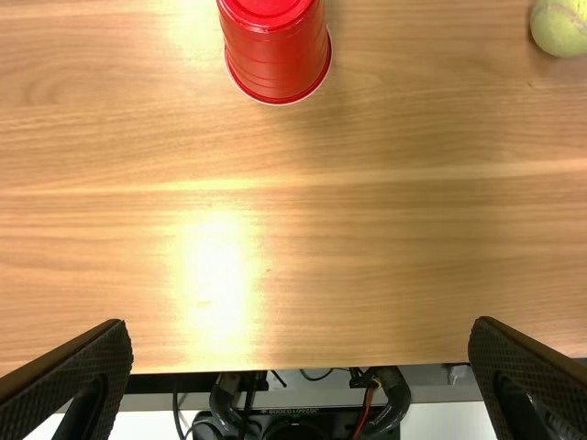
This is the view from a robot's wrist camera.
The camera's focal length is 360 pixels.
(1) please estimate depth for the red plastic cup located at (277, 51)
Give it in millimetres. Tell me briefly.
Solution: Roughly 240 mm from the viewpoint.
